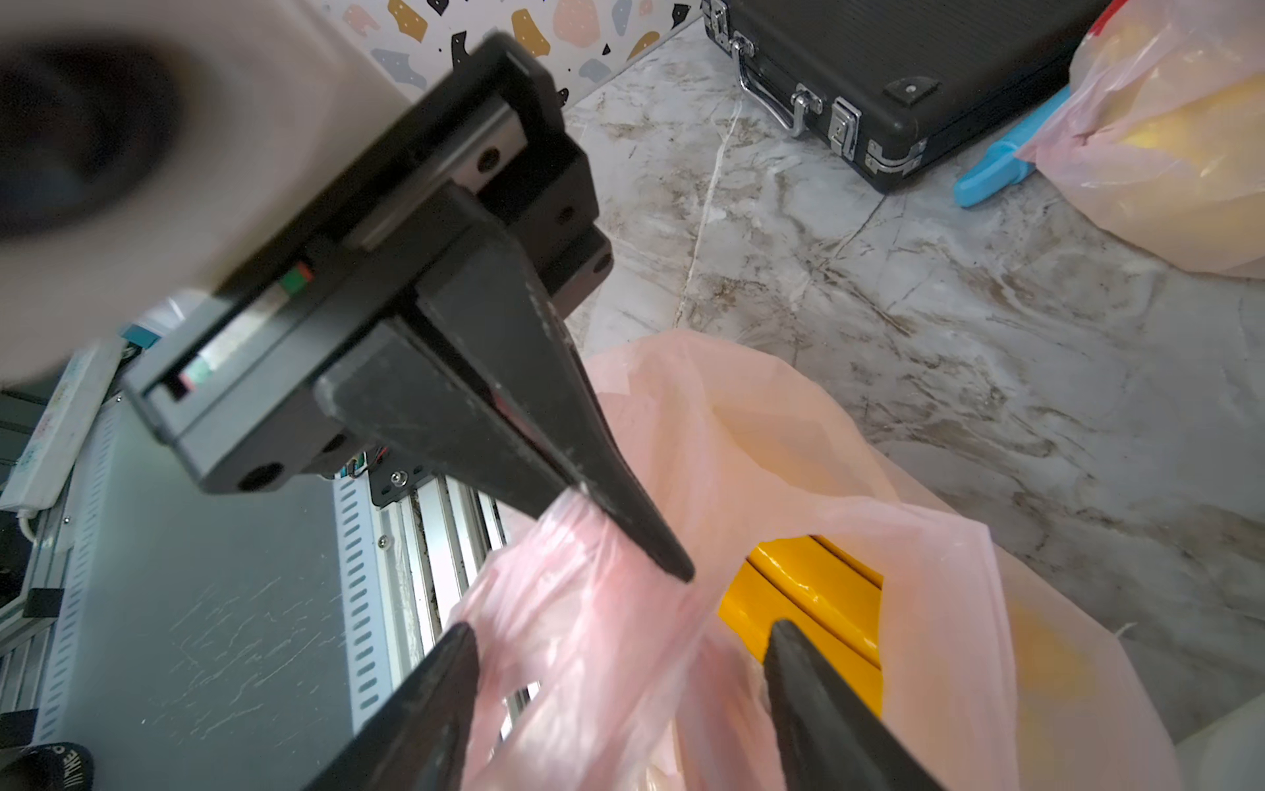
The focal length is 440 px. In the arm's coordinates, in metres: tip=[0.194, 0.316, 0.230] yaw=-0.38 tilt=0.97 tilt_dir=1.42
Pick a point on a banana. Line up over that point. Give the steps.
Banana: at (808, 588)
Going straight down, the gripper lands at: (625, 645)
Gap right in the picture ≈ 0.047 m
Gap up in the picture ≈ 0.024 m
Picture right, in the arm's axes = (cos(yaw), sin(yaw)) = (cos(-0.38), sin(-0.38)) = (0.929, -0.371)
Picture up, in the arm's axes = (-sin(yaw), cos(yaw)) = (0.371, 0.929)
Move = gap right · picture right + gap up · picture up = 0.047 · (0.929, -0.371) + 0.024 · (0.371, 0.929) = (0.053, 0.005) m
Goal = tip + move = (0.194, 0.316) + (0.053, 0.005) = (0.247, 0.321) m
Length of the move = √(0.053² + 0.005²) = 0.053 m
Lined up to begin with (within 0.02 m)? 0.053 ≥ 0.02, so no
